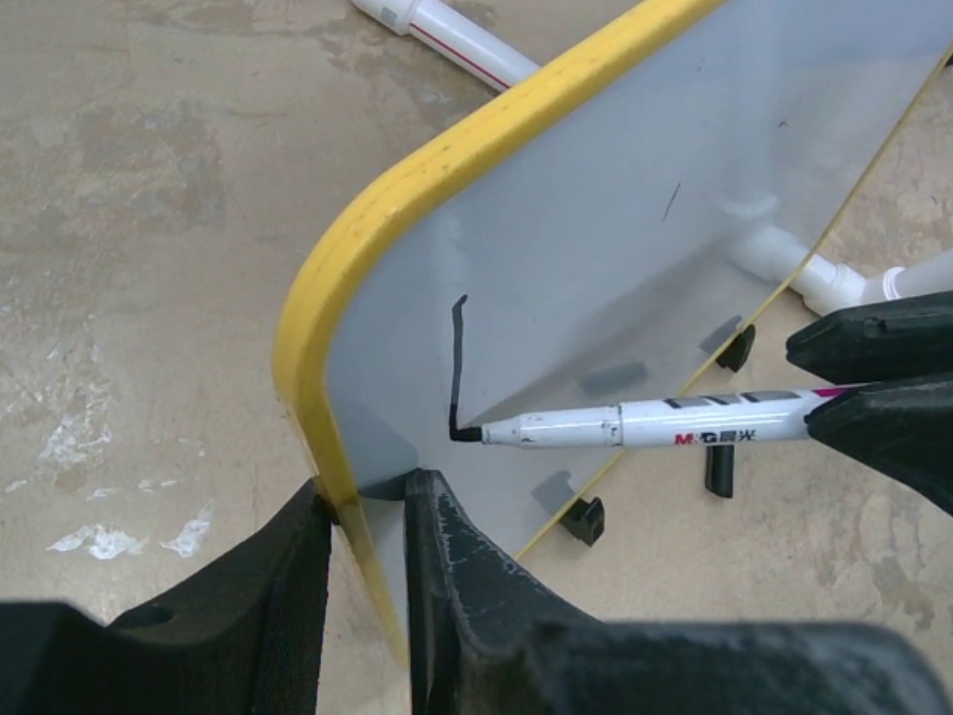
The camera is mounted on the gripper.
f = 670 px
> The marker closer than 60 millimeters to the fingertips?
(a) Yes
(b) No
b
